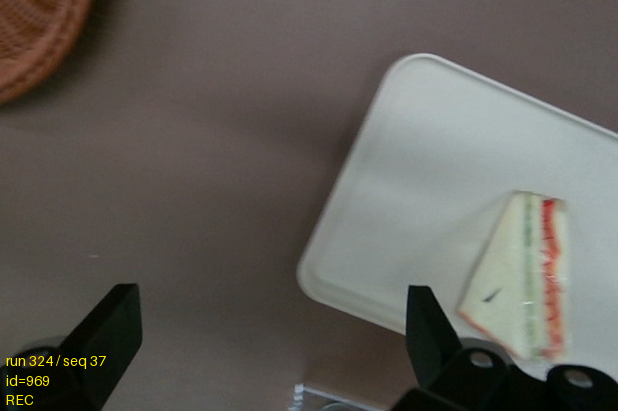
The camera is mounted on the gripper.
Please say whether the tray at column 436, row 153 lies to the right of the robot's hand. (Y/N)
Y.
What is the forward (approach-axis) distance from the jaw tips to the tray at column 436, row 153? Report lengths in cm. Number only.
25.8
